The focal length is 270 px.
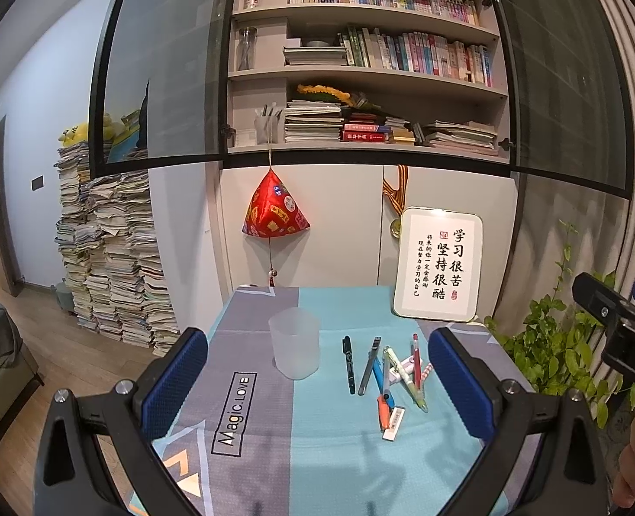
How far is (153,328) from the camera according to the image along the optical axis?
3.468 feet

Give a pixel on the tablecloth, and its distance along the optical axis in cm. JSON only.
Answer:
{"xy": [251, 404], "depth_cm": 34.0}

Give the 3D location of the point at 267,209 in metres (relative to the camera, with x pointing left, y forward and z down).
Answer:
(0.133, 0.688, -0.129)

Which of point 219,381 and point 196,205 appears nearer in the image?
point 219,381

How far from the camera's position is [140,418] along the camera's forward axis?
0.177 feet

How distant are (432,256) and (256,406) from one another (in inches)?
17.81

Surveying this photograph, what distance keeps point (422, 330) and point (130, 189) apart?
107.5 cm

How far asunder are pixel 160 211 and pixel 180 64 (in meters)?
0.483

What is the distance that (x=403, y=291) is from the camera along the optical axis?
1.816 ft

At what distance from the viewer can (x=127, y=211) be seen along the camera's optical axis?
2.868 feet

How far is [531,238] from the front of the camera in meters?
0.780

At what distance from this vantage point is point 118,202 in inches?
34.13

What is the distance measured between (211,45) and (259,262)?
76.6 centimetres

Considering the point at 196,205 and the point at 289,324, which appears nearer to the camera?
the point at 289,324

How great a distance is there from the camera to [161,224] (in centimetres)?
79.3

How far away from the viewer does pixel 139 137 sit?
737 mm

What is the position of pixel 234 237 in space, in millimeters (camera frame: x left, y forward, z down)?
(281, 866, -69)

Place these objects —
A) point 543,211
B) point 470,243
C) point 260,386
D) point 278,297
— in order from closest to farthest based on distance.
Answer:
point 260,386
point 470,243
point 278,297
point 543,211
